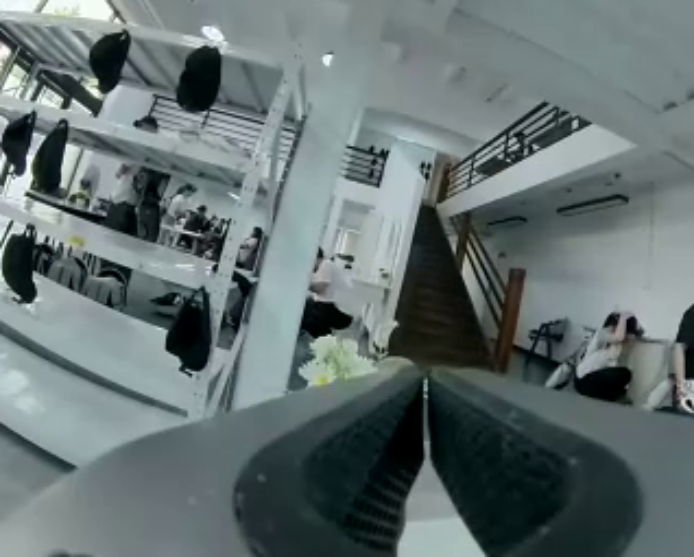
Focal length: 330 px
For pixel x=561, y=16 versus the staircase at x=433, y=293, closer to the camera is pixel x=561, y=16.
As the crow flies, pixel x=561, y=16 to the staircase at x=433, y=293 is 3.6 m.
The camera sees pixel x=160, y=31 at a depth of 1.1 m.
Straight-line distance, pixel x=688, y=97 to pixel x=463, y=306: 3.5 m.
The range from the camera to pixel x=254, y=333 is 1.6 m.
Comparing pixel x=542, y=197 with pixel x=688, y=97, the nearer to the camera is pixel x=688, y=97.
Relative to the camera, pixel x=463, y=306 sits at a depth of 4.3 m.
